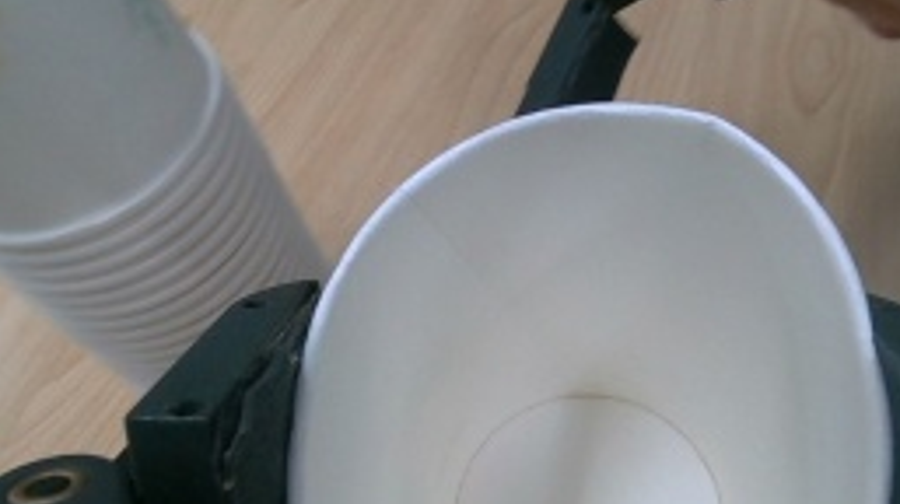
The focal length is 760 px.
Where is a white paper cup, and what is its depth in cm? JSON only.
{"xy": [590, 481], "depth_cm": 12.5}
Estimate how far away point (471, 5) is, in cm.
33.3
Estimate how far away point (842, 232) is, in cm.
25.5
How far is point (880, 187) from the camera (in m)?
0.263
